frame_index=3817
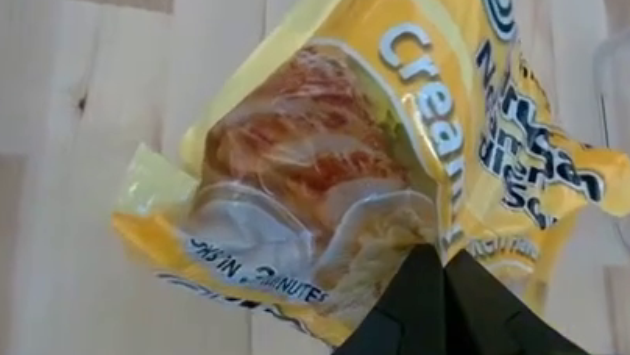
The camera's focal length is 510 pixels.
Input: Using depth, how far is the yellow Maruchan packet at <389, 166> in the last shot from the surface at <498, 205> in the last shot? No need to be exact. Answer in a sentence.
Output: A string stretched from the yellow Maruchan packet at <389, 166> in the last shot to the surface at <498, 205> in the last shot would measure 0.03 meters.
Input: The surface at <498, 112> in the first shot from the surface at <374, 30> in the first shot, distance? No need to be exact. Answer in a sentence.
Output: The Euclidean distance from the surface at <498, 112> in the first shot to the surface at <374, 30> in the first shot measures 0.04 meters.
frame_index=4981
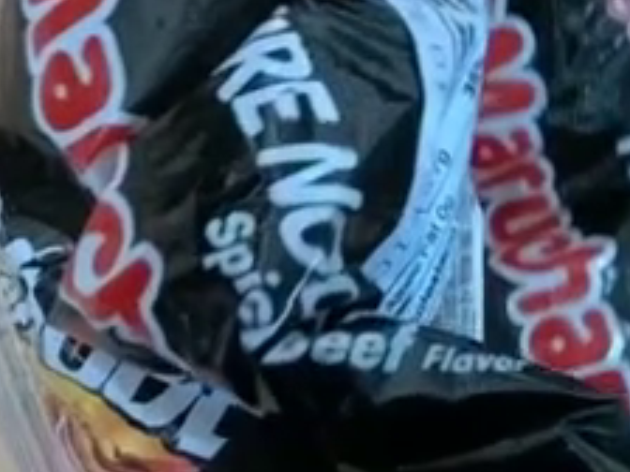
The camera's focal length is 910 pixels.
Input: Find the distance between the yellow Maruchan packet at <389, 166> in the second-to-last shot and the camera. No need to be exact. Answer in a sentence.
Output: The yellow Maruchan packet at <389, 166> in the second-to-last shot appears at a camera distance of 0.10 meters.
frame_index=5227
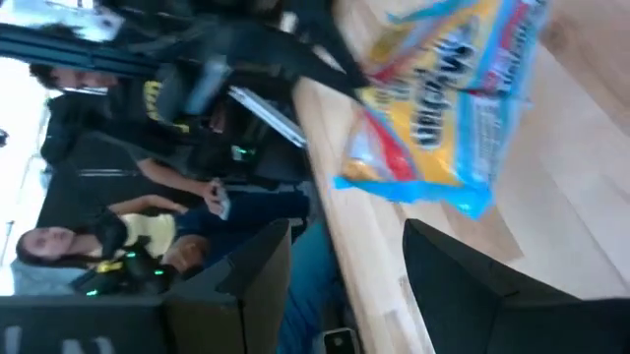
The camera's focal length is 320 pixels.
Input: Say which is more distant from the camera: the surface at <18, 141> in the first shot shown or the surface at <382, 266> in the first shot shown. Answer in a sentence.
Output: Of the surface at <18, 141> in the first shot shown and the surface at <382, 266> in the first shot shown, the more distant from the viewpoint is the surface at <18, 141> in the first shot shown.
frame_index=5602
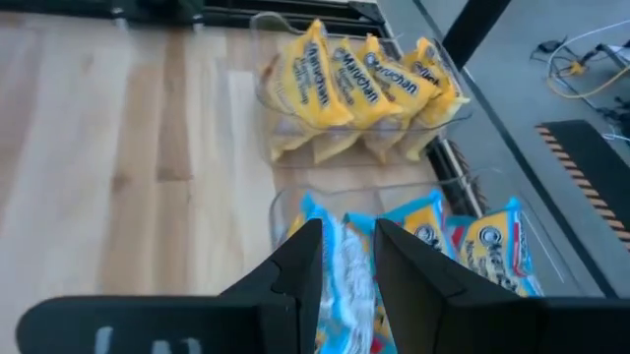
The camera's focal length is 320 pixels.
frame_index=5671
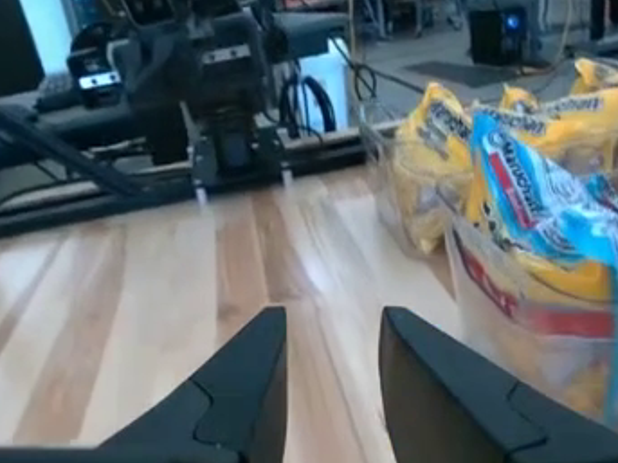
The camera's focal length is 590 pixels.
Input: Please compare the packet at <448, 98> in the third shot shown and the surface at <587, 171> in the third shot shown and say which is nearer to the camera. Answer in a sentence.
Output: Weighing the packet at <448, 98> in the third shot shown against the surface at <587, 171> in the third shot shown for camera distance, the nearer is the packet at <448, 98> in the third shot shown.
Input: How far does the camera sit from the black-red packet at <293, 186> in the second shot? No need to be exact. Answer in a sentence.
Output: The black-red packet at <293, 186> in the second shot is at a depth of 0.09 meters.
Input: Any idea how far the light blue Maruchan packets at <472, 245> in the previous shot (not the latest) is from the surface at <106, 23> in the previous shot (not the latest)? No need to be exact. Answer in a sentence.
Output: Measured in 3D, the distance from the light blue Maruchan packets at <472, 245> in the previous shot (not the latest) to the surface at <106, 23> in the previous shot (not the latest) is 0.59 meters.
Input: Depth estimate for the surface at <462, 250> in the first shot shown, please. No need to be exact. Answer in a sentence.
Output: The camera depth at the surface at <462, 250> in the first shot shown is 0.10 meters.
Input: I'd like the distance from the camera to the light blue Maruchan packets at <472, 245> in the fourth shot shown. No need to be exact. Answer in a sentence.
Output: The light blue Maruchan packets at <472, 245> in the fourth shot shown appears at a camera distance of 0.31 meters.
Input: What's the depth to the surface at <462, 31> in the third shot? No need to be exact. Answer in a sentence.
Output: The distance from the camera to the surface at <462, 31> in the third shot is 0.17 meters.
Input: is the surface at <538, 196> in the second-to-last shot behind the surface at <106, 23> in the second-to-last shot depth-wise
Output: yes
